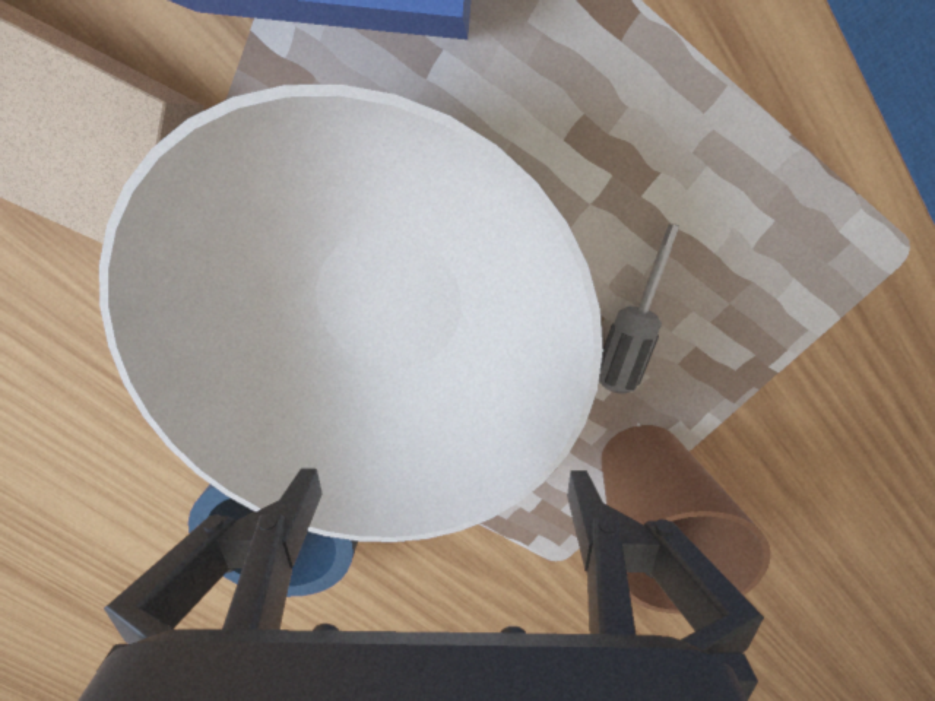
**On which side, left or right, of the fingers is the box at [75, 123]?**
left

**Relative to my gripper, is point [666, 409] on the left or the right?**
right

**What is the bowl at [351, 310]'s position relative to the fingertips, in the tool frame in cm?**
5.7 cm to the left, 0.9 cm up, 11.6 cm forward

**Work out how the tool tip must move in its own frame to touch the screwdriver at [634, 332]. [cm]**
8.8 cm to the right, 0.8 cm up, 9.4 cm forward

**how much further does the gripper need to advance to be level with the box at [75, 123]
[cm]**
9.8 cm

